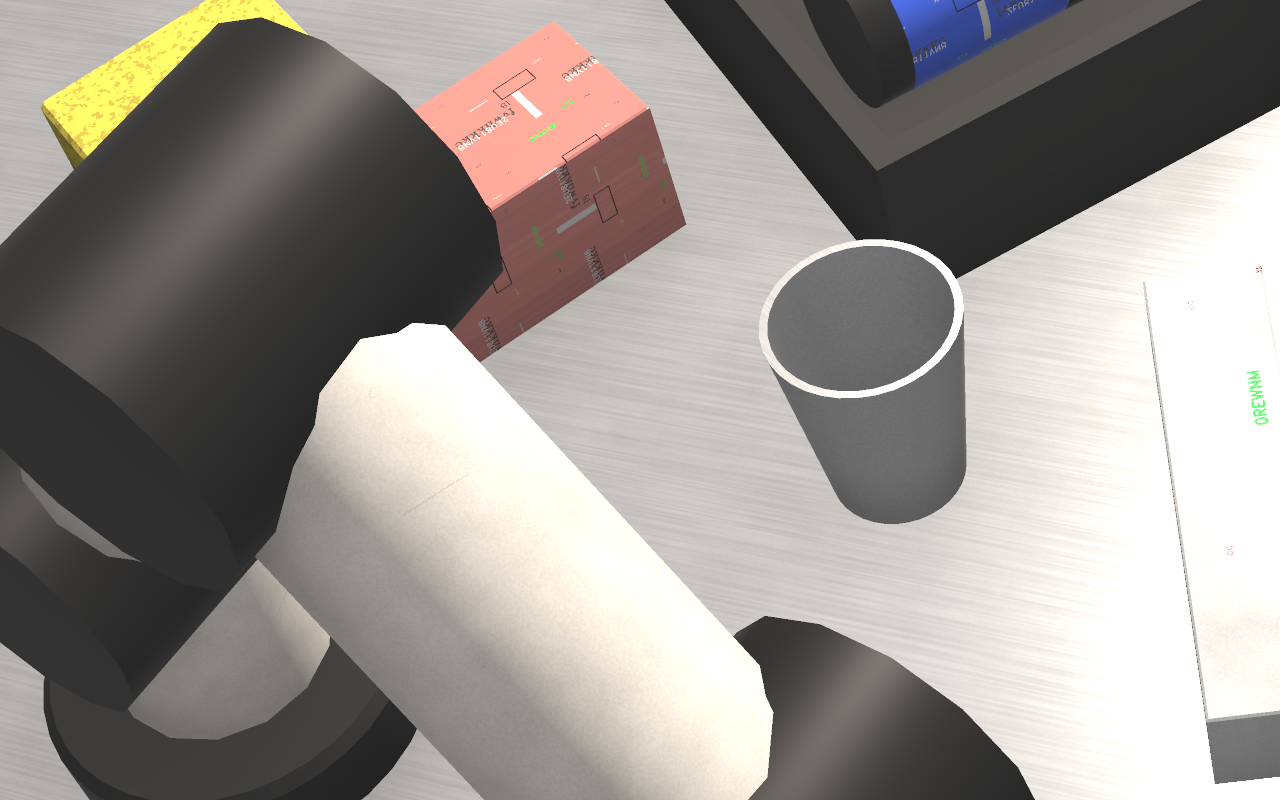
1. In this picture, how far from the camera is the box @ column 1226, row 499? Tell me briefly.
Somewhere near 95.0 centimetres.
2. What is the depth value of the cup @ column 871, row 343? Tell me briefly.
Estimated at 102.4 centimetres.
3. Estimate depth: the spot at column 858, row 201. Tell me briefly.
107.8 centimetres or so.
